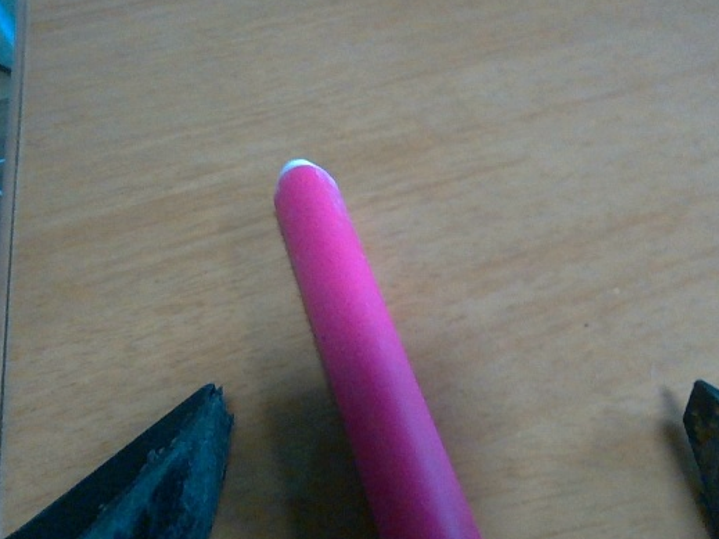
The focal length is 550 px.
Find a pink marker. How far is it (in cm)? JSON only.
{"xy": [370, 405], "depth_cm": 9.6}
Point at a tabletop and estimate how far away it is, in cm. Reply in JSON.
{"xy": [577, 128], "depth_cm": 16.0}
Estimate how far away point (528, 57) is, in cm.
18.2
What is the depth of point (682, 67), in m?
0.18
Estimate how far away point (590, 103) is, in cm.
16.6
